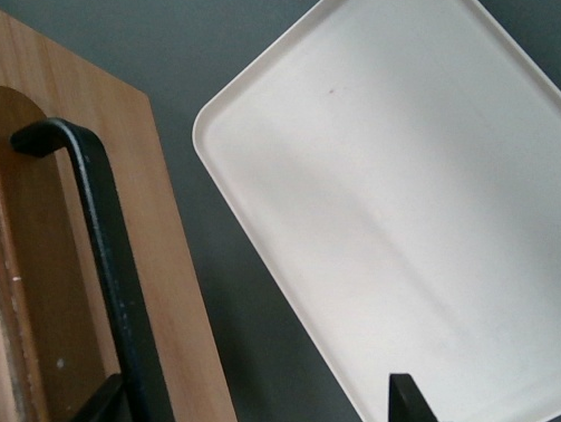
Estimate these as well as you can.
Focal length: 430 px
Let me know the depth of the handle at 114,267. I'd say 5.4 inches.
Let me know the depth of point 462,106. I'd say 13.7 inches.
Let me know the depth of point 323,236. I'd say 14.9 inches.
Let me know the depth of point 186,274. I'd say 9.5 inches.
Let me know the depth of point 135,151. I'd say 9.8 inches.
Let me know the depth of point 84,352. I'd say 6.1 inches.
